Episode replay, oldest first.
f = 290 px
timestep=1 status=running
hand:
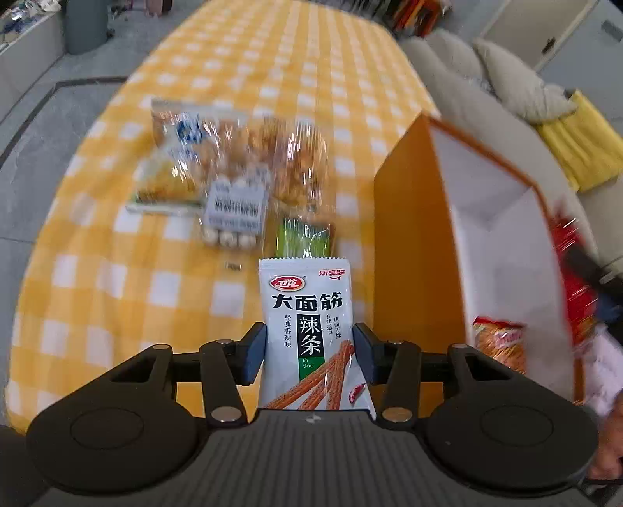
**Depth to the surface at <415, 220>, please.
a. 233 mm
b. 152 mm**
a.

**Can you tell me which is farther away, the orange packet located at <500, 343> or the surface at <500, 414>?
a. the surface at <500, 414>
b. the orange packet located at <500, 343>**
b.

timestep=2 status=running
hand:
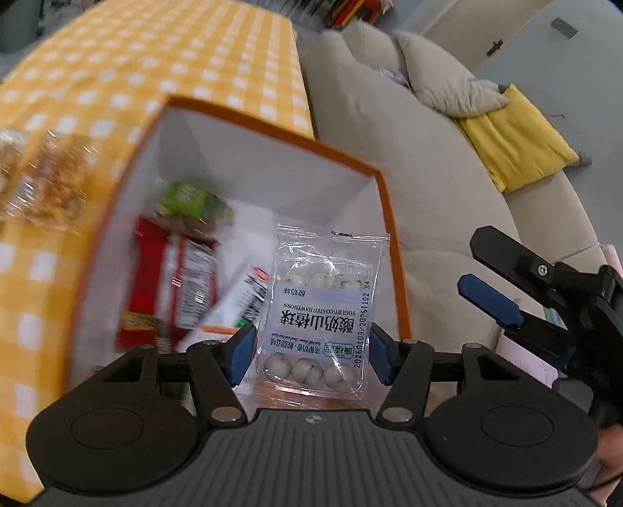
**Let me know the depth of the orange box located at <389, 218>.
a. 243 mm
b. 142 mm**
a.

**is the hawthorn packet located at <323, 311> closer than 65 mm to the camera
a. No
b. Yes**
a.

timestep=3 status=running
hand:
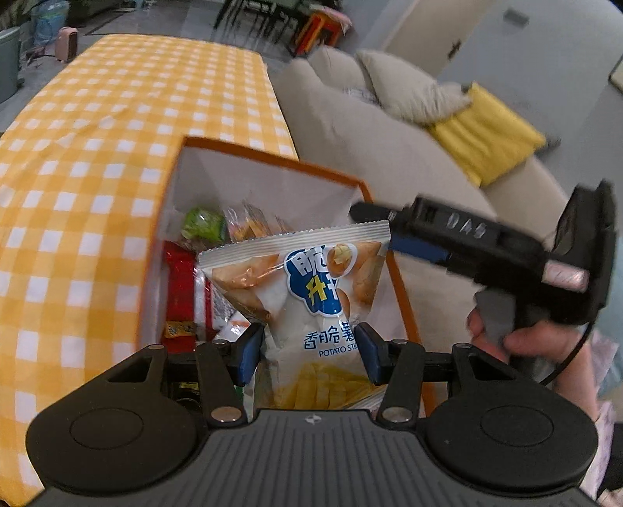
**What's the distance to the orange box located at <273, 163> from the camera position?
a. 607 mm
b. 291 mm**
b.

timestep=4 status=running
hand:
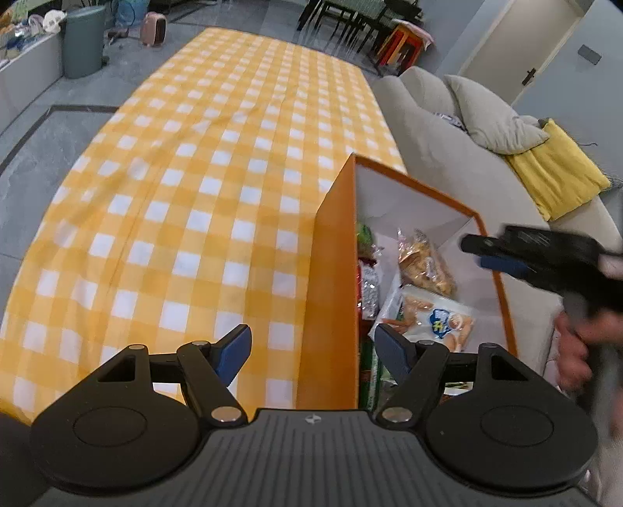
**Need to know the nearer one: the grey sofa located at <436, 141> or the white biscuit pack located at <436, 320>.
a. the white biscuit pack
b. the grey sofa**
a.

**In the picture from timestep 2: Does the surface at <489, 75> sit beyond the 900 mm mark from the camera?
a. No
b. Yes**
b.

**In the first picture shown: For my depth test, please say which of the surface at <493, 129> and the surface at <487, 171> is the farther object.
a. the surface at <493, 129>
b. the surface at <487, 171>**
a.

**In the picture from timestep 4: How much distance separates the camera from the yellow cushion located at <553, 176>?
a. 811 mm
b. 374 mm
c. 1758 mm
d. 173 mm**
a.

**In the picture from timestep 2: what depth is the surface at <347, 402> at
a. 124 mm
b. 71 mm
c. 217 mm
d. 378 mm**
a.

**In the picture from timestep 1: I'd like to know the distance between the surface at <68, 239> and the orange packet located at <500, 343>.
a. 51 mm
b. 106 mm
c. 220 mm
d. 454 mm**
d.

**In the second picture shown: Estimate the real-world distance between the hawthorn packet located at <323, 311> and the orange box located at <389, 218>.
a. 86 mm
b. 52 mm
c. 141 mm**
c.

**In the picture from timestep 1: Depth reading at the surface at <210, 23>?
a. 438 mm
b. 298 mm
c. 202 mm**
a.

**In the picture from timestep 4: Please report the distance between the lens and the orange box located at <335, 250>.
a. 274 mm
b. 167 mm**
a.

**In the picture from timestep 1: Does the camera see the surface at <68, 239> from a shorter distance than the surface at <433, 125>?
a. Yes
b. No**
a.

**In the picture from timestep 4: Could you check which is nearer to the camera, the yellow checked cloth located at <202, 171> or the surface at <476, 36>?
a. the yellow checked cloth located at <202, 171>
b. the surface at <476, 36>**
a.

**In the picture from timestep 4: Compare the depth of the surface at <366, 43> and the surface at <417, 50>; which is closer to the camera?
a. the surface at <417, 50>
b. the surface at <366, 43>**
a.

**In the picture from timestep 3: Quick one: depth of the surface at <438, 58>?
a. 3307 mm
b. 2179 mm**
b.

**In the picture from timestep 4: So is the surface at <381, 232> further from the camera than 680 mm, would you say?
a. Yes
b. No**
b.

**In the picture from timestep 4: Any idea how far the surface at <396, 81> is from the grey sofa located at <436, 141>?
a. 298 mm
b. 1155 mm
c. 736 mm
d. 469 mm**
d.

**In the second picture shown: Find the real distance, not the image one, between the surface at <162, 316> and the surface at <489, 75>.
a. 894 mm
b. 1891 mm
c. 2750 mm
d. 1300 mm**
b.

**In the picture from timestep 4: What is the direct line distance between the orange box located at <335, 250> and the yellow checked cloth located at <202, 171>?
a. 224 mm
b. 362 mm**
a.

